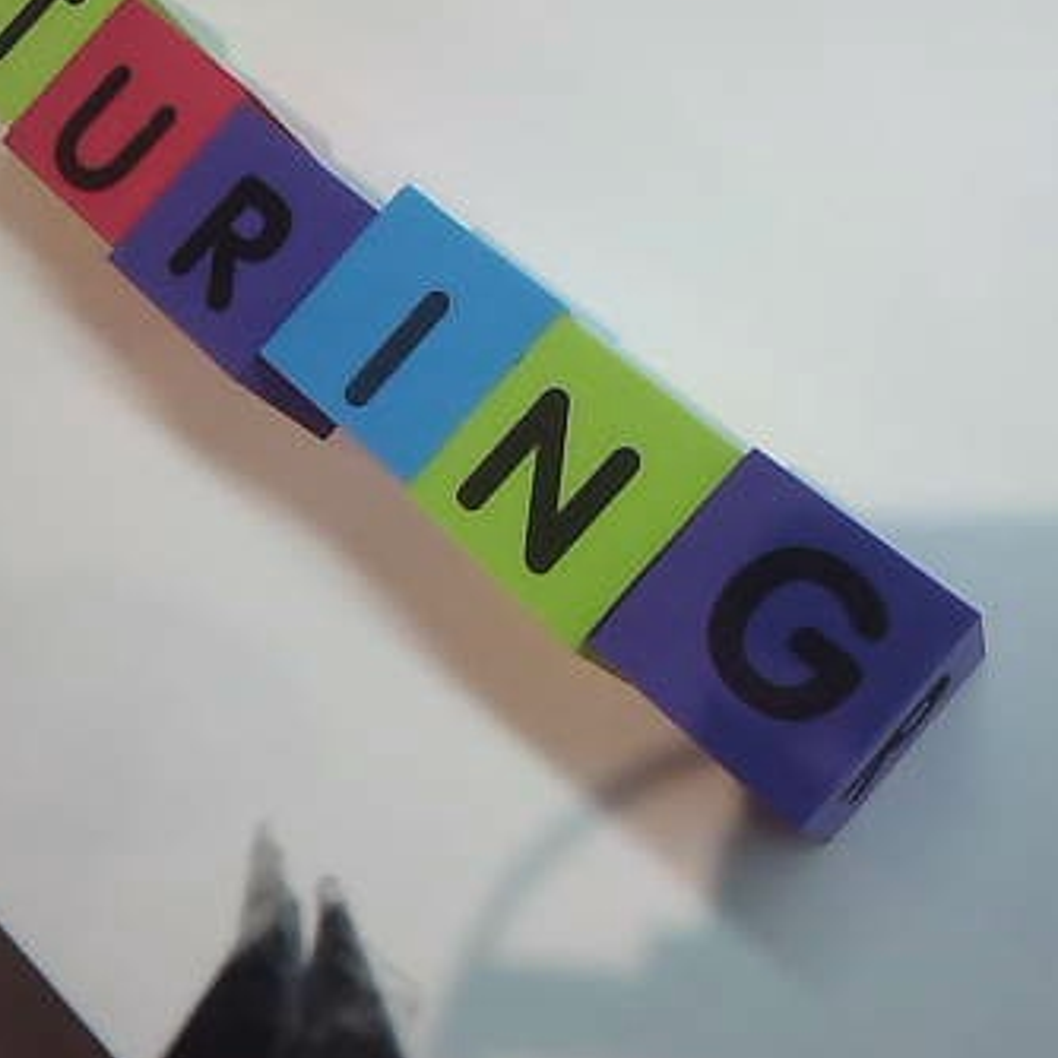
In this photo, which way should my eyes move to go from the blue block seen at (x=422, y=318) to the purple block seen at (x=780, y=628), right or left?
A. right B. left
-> A.
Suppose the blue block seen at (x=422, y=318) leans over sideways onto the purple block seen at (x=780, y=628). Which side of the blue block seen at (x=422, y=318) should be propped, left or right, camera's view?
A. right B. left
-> A.
